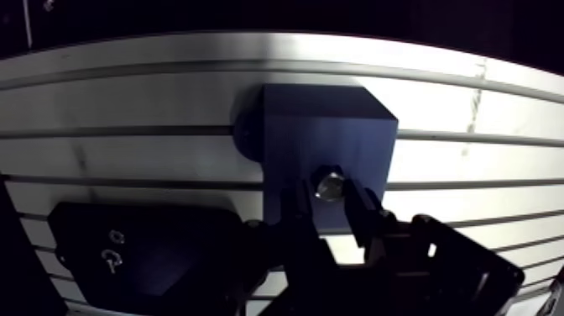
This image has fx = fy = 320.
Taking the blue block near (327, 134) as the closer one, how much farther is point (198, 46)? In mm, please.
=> 46 mm.
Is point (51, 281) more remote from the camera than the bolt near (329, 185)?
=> Yes.
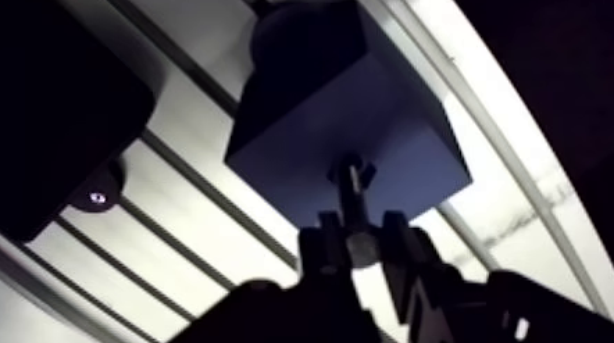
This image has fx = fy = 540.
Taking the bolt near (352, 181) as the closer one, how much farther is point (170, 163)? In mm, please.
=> 105 mm.
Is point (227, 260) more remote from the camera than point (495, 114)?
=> Yes.
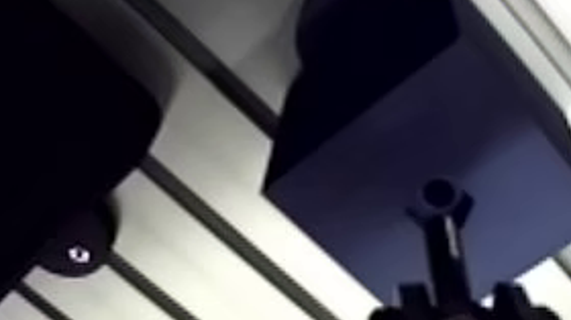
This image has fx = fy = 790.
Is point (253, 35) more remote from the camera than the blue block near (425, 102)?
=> Yes.
